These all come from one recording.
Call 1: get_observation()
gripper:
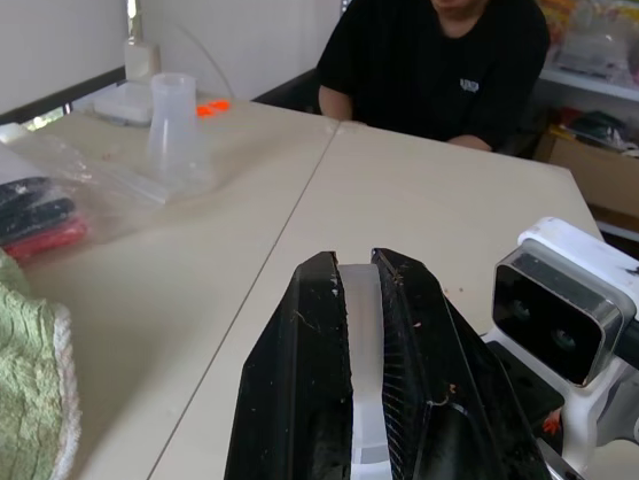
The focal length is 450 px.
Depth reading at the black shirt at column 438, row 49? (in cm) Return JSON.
{"estimate_cm": 94.5}
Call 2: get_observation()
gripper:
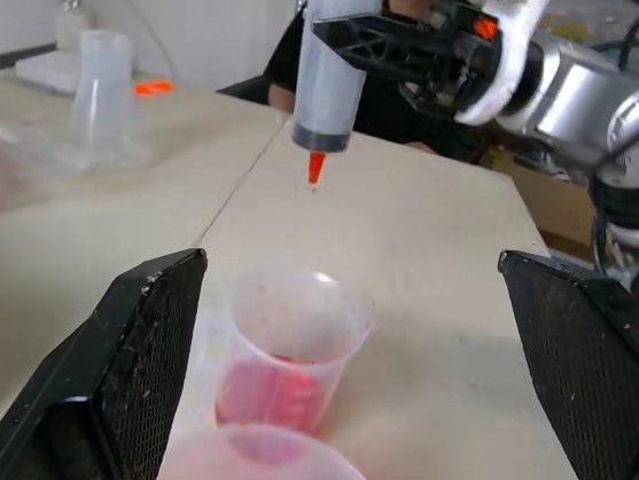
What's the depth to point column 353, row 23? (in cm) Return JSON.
{"estimate_cm": 22.2}
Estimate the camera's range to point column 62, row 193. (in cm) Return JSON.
{"estimate_cm": 41.8}
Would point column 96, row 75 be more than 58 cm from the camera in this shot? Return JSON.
{"estimate": false}
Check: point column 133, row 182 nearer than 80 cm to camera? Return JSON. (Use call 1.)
{"estimate": true}
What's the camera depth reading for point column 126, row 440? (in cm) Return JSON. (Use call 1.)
{"estimate_cm": 29.3}
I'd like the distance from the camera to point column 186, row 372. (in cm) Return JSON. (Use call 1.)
{"estimate_cm": 34.1}
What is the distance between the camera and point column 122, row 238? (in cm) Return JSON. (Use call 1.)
{"estimate_cm": 45.3}
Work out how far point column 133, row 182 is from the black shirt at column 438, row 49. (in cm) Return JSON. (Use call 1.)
{"estimate_cm": 73.2}
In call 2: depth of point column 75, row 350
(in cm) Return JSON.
{"estimate_cm": 6.0}
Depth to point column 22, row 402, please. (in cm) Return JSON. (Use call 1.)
{"estimate_cm": 26.7}
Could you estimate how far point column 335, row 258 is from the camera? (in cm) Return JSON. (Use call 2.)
{"estimate_cm": 44.6}
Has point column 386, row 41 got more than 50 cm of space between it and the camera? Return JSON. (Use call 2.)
{"estimate": false}
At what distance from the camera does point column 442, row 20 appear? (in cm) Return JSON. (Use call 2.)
{"estimate_cm": 22.7}
